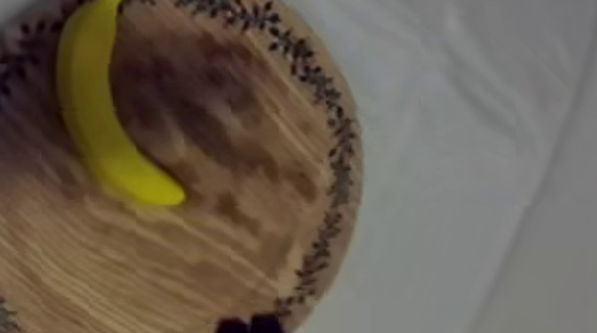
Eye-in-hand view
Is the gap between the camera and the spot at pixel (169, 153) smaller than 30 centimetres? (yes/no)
no

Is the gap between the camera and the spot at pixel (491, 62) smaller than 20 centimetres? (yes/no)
no

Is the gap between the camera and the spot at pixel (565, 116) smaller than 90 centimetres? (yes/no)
yes

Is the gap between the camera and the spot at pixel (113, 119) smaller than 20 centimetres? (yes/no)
no

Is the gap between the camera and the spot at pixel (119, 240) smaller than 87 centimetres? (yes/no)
yes

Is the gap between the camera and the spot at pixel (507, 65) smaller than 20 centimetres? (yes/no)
no

